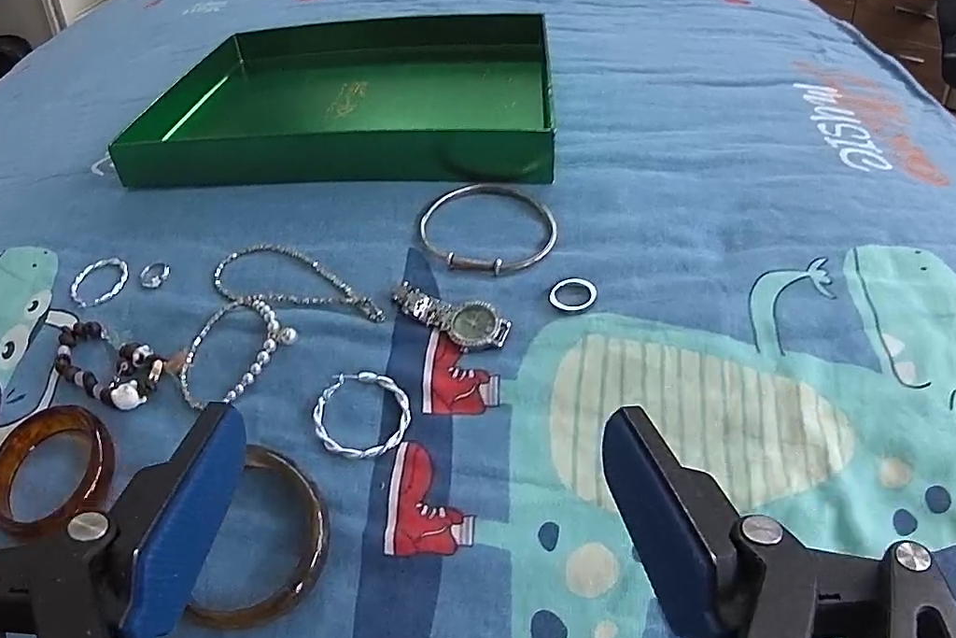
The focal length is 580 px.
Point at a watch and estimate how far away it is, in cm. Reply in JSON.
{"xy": [475, 326], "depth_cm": 25.0}
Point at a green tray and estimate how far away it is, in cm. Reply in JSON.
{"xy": [408, 98], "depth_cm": 42.2}
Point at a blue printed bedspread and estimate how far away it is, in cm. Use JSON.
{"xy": [843, 309], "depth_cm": 22.9}
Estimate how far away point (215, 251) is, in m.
0.314
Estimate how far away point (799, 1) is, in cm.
65.8
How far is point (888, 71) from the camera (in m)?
0.452
